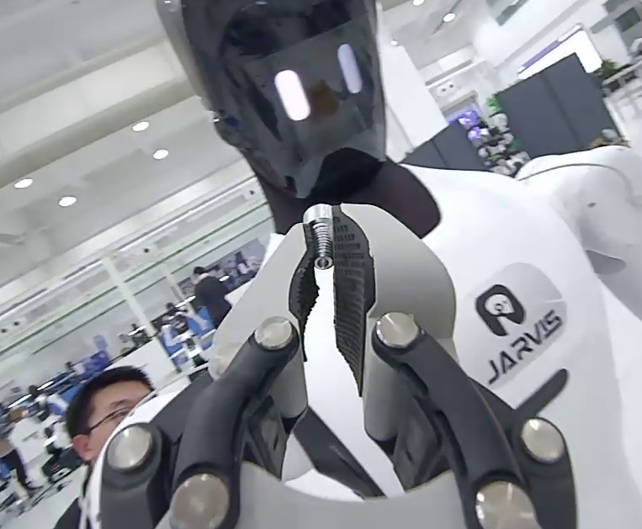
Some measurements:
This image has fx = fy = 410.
### How far from the camera would you say the small silver threaded bolt near (322, 247) is? Reply in plain English.
The small silver threaded bolt near (322, 247) appears at a camera distance of 0.13m.

### So how far away from us is the spot at pixel (628, 326) in this picture? Reply in plain English.
In this image, the depth of the spot at pixel (628, 326) is roughly 2.07m.

### Am I right that the spot at pixel (258, 389) is closer to the camera than the spot at pixel (141, 240), or not?
yep

### In three-dimensional space, how far apart are the spot at pixel (330, 464) and the small silver threaded bolt near (322, 247)? Reply in plain English.
The Euclidean distance from the spot at pixel (330, 464) to the small silver threaded bolt near (322, 247) measures 0.22m.

### The spot at pixel (618, 510) and the spot at pixel (628, 326): distance? Reply in plain English.
The 3D distance between the spot at pixel (618, 510) and the spot at pixel (628, 326) comes to 2.24m.

